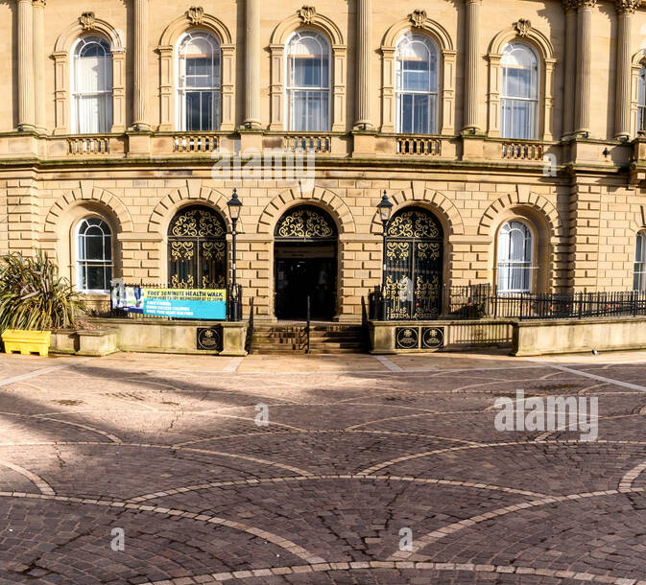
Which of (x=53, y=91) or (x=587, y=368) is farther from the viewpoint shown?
(x=53, y=91)

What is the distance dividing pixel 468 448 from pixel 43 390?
826cm

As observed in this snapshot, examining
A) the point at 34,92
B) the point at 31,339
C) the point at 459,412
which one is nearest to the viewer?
the point at 459,412

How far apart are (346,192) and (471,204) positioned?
4677 millimetres

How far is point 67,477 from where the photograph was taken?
7181 millimetres

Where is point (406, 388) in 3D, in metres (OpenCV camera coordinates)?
(1.73, 1.99, 13.40)

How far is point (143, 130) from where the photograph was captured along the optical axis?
20031 millimetres

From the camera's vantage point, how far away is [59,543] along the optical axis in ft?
18.1

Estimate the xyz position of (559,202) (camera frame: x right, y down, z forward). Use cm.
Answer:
(875, -352, 2279)

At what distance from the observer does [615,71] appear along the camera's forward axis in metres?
22.9

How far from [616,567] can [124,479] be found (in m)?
5.12

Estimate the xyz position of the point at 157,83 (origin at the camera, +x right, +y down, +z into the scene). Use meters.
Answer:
(-6.15, -7.77, 20.41)

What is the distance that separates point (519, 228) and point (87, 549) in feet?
67.7

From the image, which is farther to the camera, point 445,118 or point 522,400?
point 445,118

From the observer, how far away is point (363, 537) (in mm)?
6037

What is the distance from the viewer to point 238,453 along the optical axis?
8.46 m

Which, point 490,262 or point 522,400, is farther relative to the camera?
point 490,262

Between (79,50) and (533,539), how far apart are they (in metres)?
21.7

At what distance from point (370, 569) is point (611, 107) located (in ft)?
74.5

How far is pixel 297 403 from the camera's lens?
38.5 feet

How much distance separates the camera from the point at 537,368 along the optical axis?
53.1 ft

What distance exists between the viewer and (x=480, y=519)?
662 cm

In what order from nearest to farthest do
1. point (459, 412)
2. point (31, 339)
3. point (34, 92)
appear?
point (459, 412) < point (31, 339) < point (34, 92)
